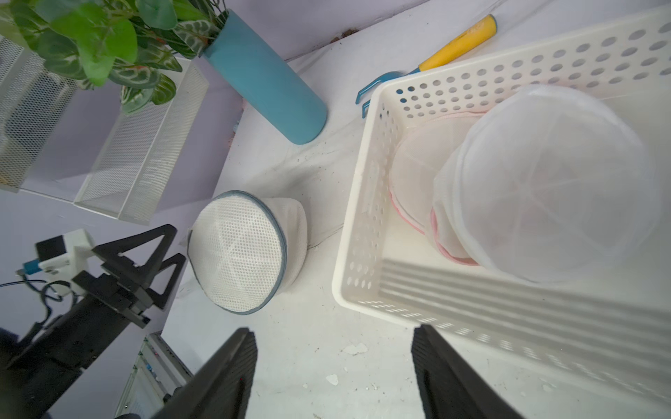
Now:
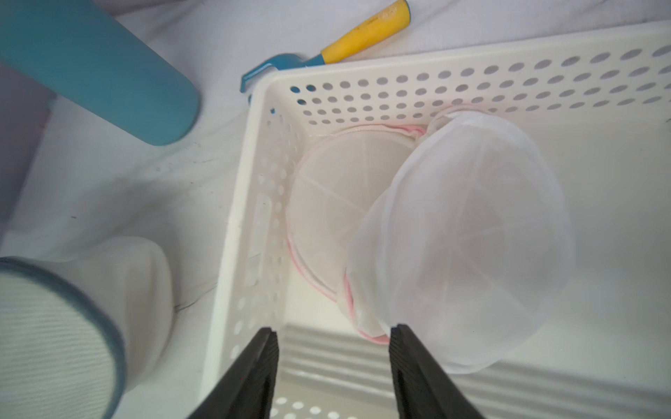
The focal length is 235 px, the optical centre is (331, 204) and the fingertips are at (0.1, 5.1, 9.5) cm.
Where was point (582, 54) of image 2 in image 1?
[646, 27]
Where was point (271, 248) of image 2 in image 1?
[377, 199]
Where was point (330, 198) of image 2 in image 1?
[423, 168]
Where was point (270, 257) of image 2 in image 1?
[376, 205]
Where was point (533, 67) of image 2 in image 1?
[600, 45]
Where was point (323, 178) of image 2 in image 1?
[417, 153]
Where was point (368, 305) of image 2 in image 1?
[448, 229]
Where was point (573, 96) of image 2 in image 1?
[657, 63]
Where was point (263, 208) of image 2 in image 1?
[374, 169]
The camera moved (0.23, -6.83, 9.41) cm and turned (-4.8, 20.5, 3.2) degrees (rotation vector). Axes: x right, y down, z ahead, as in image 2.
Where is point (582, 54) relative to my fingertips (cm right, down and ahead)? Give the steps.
Same point in image 1: (646, 27)
Lens distortion: small
Without the rotation = (646, 27) rotated by (4.8, -20.5, -3.2) degrees = (485, 42)
Disparity in x = 485 − 582 = -97 px
Pixels from centre = 485 − 331 = 154 px
Depth = (focal length × move right − pixels from centre × move ahead) ÷ disparity = (235 × 0.23 − 154 × 9.41) ÷ (-97) = (54.05 − 1449.14) ÷ (-97) = -1395.09 ÷ (-97) = 14.4 cm
Right of the camera ≈ 15.4 cm
Down from the camera ≈ -8.6 cm
From the fingertips = (right, down, depth) − fingertips = (15.4, -8.6, 14.4) − (0.1, 5.1, 9.5) = (15.3, -13.7, 4.9) cm
Is that point where the fingertips would close? no
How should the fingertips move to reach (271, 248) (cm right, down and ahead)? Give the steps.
Same point in image 1: (377, 199)
Lens distortion: small
Without the rotation = (377, 199) rotated by (4.8, -20.5, -3.2) degrees = (291, 179)
Disparity in y = 179 − 248 = -69 px
Pixels from centre = 179 − 204 = -25 px
Depth = (focal length × move down − pixels from centre × move ahead) ÷ disparity = (235 × (-6.83) − (-25) × 9.41) ÷ (-69) = (-1605.05 − (-235.25)) ÷ (-69) = -1369.8 ÷ (-69) = 19.9 cm
Right of the camera ≈ -5.1 cm
Down from the camera ≈ 3.4 cm
From the fingertips = (right, down, depth) − fingertips = (-5.1, 3.4, 19.9) − (0.1, 5.1, 9.5) = (-5.2, -1.7, 10.4) cm
Is that point where the fingertips would close? no
